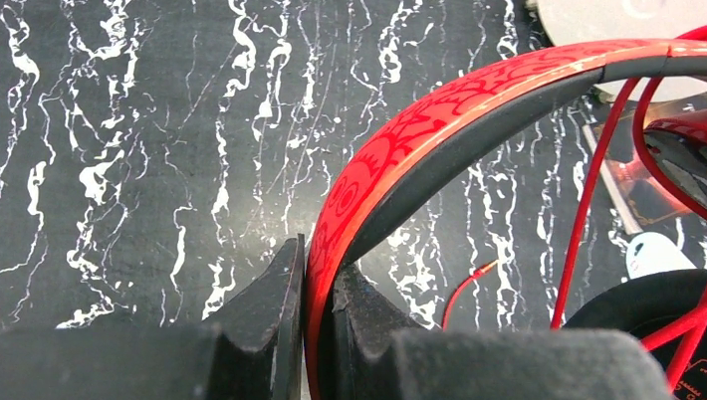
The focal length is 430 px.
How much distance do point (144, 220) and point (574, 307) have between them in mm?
487

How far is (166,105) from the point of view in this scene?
17.26 inches

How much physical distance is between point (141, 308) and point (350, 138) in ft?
0.910

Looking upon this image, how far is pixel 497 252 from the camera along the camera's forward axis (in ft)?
1.656

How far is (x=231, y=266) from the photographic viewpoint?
42.8cm

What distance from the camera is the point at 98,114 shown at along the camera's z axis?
1.376 ft

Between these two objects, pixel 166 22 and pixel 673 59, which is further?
pixel 166 22

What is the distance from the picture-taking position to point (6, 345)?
31mm

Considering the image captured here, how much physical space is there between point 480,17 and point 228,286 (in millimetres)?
446

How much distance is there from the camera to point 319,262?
0.357ft

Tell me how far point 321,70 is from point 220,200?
186 millimetres

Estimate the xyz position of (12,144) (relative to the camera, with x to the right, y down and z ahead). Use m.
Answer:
(-0.334, -0.054, 0.395)

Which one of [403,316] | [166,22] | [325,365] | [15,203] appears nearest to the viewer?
[403,316]

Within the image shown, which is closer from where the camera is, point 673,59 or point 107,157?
point 673,59

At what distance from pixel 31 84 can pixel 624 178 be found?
0.681 m

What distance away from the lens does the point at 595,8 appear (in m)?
0.486

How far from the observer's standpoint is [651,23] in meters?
0.452

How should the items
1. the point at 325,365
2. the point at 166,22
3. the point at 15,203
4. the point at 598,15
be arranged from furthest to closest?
the point at 598,15 → the point at 166,22 → the point at 15,203 → the point at 325,365

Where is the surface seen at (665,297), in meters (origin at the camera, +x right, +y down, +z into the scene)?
(0.117, 0.036, 0.168)

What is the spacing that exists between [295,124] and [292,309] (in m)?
0.395

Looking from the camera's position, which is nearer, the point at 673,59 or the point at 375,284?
the point at 673,59

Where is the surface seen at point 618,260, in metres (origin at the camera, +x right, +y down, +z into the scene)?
(0.322, 0.073, 0.542)

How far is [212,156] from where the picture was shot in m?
0.442
